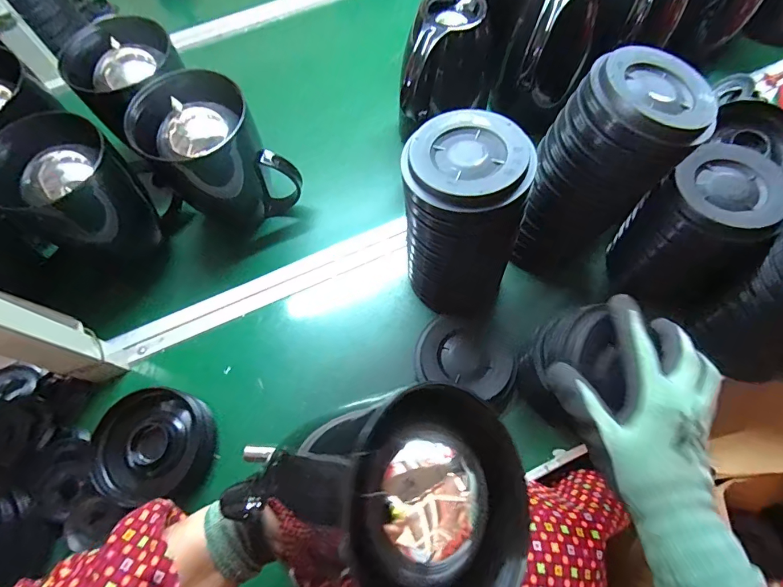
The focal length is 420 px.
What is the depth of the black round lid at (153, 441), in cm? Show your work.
Edge pixels: (92, 439), (218, 439)
Real size ≈ 14.2 cm
Size in the image = 218 − 92 = 126 px
Depth = focal length × real size / size in the image = 420 × 14.2 / 126 = 47.3 cm
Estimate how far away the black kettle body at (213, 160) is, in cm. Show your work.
Edge pixels: (149, 80), (279, 216)
Real size ≈ 24.3 cm
Size in the image = √((279 − 149)² + (216 − 80)²) = 188 px
Depth = focal length × real size / size in the image = 420 × 24.3 / 188 = 54.3 cm
